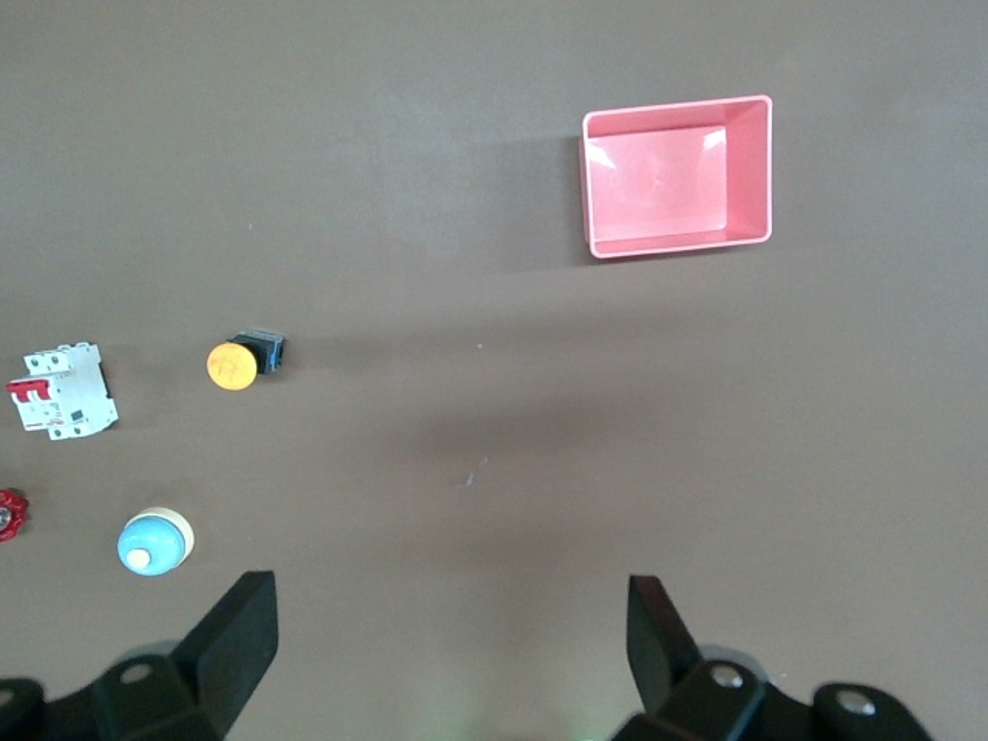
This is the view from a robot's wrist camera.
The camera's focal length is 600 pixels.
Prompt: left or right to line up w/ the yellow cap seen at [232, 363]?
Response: Left

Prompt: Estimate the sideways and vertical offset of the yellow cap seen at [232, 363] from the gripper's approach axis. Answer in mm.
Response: Left: 199 mm, then up: 31 mm

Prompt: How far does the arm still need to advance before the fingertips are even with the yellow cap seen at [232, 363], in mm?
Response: 321 mm

